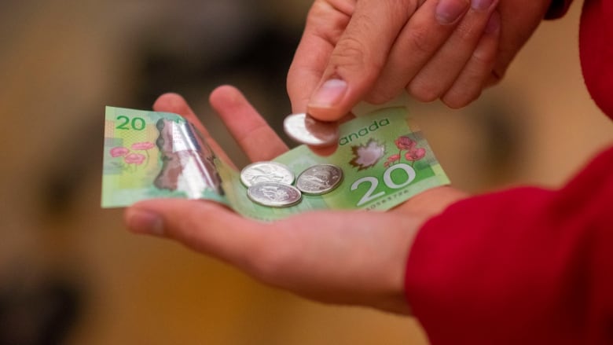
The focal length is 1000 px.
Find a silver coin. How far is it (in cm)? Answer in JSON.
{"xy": [274, 194], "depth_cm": 41.9}
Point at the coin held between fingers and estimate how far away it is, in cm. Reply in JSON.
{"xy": [310, 130], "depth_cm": 41.9}
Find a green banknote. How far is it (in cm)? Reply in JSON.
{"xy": [200, 173], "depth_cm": 39.5}
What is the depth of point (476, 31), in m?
0.460
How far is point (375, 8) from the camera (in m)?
0.447
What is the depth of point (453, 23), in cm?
44.9
